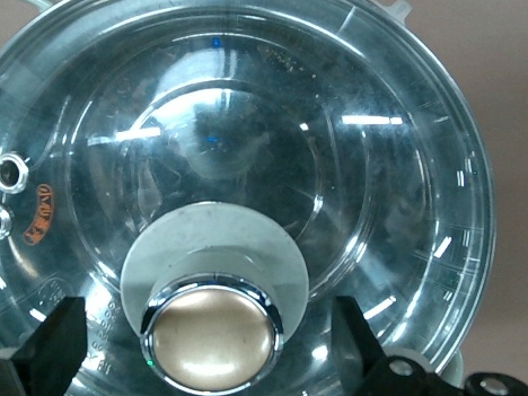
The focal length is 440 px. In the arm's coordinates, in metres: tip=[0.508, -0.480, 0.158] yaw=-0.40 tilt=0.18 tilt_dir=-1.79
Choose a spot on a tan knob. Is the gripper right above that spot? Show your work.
Tan knob: pixel (212, 340)
Spot straight below the gripper: (209, 307)
Gap right in the image ≈ 0.002 m
Gap up in the image ≈ 0.011 m (measured in the arm's xy plane; from this camera angle, the point appears below the landing spot)
Image right, in the arm's axes = (cos(yaw), sin(yaw)) = (cos(-0.40), sin(-0.40)) = (0.921, -0.389)
Image up, in the arm's axes = (-sin(yaw), cos(yaw)) = (0.389, 0.921)
Move = gap right × image right + gap up × image up = 0.002 × (0.921, -0.389) + 0.011 × (0.389, 0.921) = (0.006, 0.009) m
Target = tip + move = (0.508, -0.480) + (0.006, 0.009) = (0.514, -0.471) m
Length of the move = √(0.006² + 0.009²) = 0.011 m
Lined up (within 0.02 m)? 0.011 < 0.02, so yes
